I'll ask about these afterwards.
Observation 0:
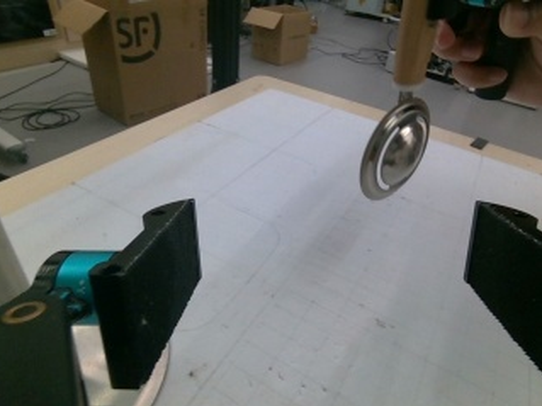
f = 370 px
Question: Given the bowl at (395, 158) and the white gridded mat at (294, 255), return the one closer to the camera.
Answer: The bowl, I think.

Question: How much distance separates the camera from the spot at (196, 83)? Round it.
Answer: Close to 1.97 m.

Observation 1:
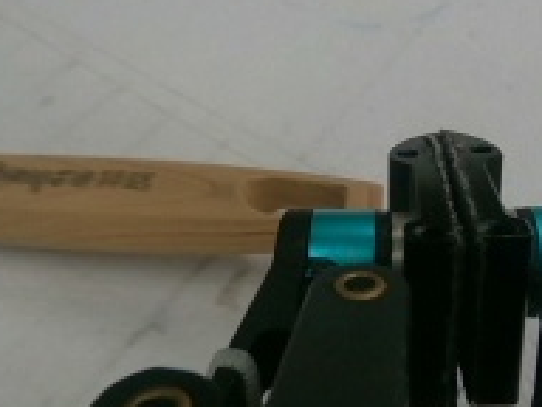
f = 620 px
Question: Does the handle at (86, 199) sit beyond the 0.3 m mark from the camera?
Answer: No

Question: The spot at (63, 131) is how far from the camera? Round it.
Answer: 0.18 m from the camera.

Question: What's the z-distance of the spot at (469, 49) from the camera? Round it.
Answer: Close to 0.18 m.

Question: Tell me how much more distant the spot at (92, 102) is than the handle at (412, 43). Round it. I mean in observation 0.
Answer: 1.82 m, approximately.

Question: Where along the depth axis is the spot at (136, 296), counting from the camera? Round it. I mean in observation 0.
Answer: It's roughly 0.07 m from the lens.

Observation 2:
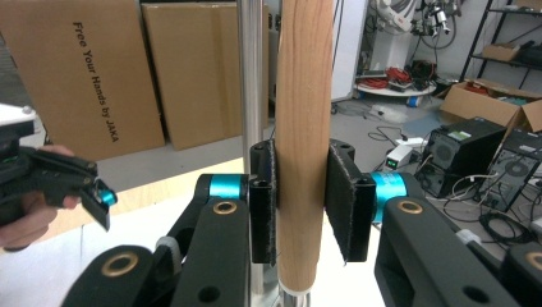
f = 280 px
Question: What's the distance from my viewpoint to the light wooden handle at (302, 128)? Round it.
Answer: I'd estimate 0.09 m.

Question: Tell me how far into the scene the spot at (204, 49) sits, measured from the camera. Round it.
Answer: About 1.66 m.

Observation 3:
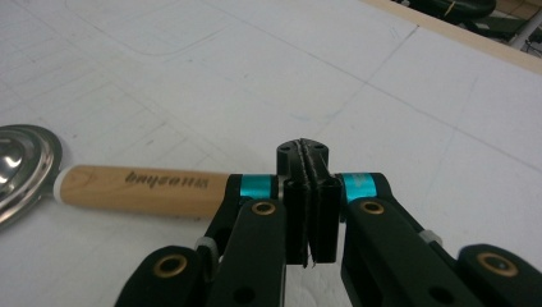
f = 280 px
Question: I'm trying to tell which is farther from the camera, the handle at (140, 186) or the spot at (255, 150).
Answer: The spot at (255, 150) is more distant.

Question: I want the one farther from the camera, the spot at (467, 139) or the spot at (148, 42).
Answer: the spot at (148, 42)

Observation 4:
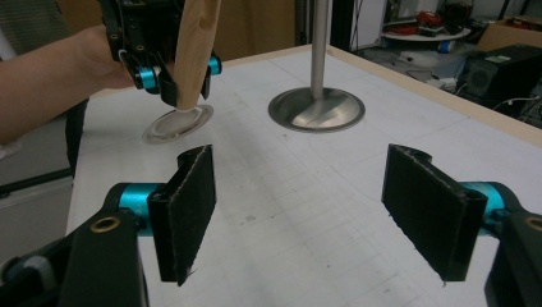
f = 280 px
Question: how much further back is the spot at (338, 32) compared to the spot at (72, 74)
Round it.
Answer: That's about 1.15 m.

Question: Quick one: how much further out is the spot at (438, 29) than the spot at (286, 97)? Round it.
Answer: The spot at (438, 29) is 2.03 m farther back.

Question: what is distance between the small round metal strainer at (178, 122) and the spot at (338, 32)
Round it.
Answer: It comes to 1.28 m.

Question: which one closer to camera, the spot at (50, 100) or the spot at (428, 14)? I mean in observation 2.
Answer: The spot at (50, 100) sits closer.

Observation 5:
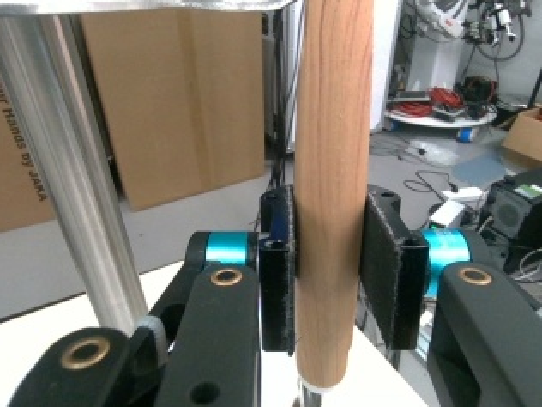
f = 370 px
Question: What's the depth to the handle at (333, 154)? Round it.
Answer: The depth is 0.09 m.

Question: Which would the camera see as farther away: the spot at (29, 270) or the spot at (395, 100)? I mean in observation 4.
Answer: The spot at (395, 100) is further.

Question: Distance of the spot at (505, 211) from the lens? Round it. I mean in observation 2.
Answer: Approximately 1.40 m.

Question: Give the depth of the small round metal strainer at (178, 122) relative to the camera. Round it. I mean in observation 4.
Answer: Roughly 0.41 m.

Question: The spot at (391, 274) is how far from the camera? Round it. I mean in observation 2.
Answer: The camera is 0.07 m from the spot at (391, 274).

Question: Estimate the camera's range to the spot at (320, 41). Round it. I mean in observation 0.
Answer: It's 3.44 m away.

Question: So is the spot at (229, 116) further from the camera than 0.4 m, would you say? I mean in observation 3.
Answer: No

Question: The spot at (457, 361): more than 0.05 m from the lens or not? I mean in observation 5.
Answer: Yes

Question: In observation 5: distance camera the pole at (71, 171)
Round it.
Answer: It's about 0.10 m away.

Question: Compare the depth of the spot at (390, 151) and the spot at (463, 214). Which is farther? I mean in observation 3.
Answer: The spot at (390, 151).

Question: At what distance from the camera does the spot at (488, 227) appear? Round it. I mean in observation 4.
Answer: 0.07 m or so.

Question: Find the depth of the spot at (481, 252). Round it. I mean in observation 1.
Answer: The camera is 0.07 m from the spot at (481, 252).

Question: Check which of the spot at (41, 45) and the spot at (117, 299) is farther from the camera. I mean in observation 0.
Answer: Looks like the spot at (41, 45).

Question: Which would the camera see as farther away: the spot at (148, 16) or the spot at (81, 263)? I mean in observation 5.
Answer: That would be the spot at (148, 16).

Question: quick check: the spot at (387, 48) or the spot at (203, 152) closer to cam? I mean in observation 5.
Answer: The nearer one is the spot at (203, 152).

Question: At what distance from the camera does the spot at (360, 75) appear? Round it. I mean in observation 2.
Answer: Roughly 2.71 m.

